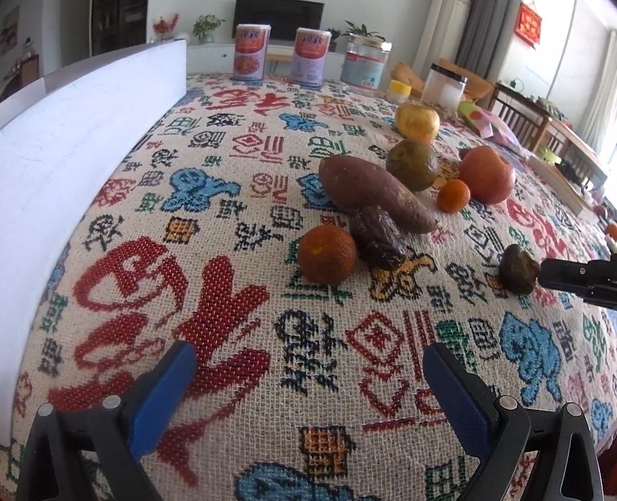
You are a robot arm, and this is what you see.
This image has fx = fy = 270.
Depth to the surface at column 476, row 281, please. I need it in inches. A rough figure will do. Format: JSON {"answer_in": 7}
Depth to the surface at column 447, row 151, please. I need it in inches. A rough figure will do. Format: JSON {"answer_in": 14}
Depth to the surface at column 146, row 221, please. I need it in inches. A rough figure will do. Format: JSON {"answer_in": 6}
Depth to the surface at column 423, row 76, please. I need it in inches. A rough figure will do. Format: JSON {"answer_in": 85}
